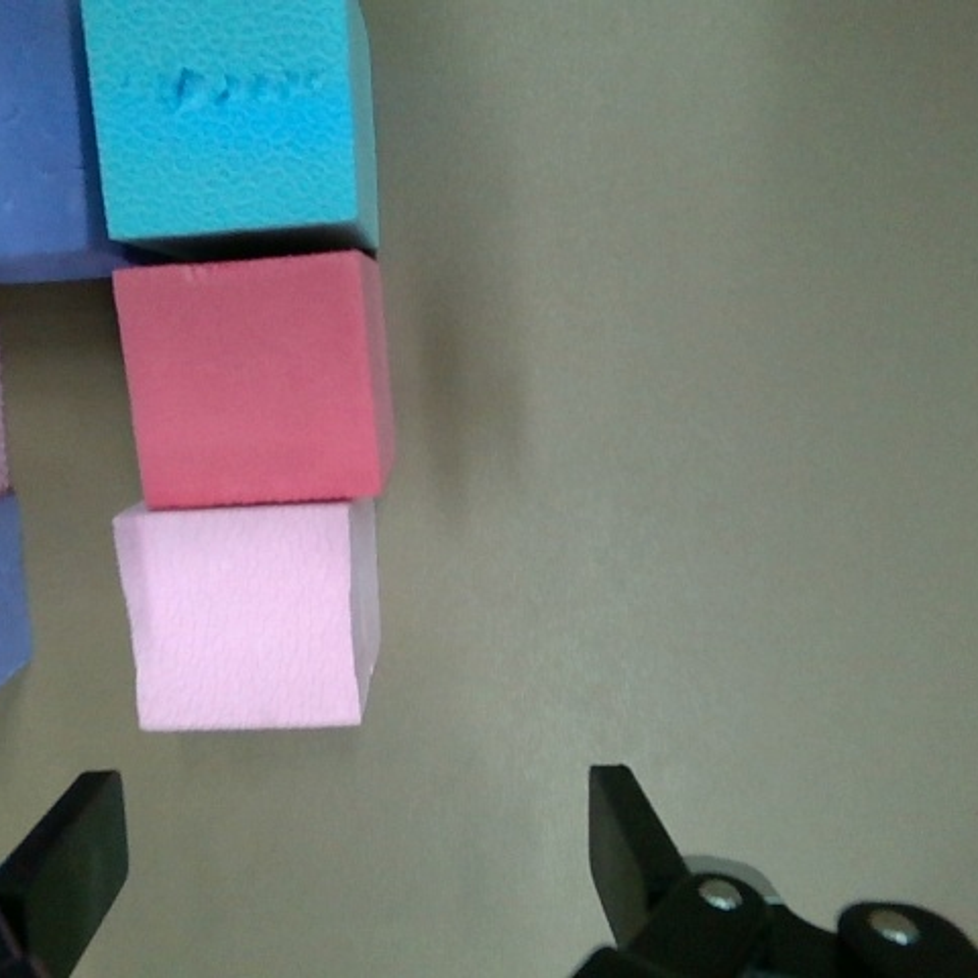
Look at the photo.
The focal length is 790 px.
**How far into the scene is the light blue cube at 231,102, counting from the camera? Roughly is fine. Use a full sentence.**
The light blue cube at 231,102 lies at roughly 176 millimeters from the camera.

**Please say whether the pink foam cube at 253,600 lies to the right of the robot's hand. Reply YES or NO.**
NO

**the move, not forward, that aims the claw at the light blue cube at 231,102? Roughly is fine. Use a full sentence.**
Before approaching the light blue cube at 231,102, the arm must first move 29 millimeters left and 145 millimeters up.

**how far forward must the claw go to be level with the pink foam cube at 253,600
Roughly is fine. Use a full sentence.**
The fingertips would draw even with the pink foam cube at 253,600 after a forward move of 39 millimeters.

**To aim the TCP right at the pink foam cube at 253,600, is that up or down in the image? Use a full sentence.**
Per the wrist feed, pointing the jaws at the pink foam cube at 253,600 needs a move up.

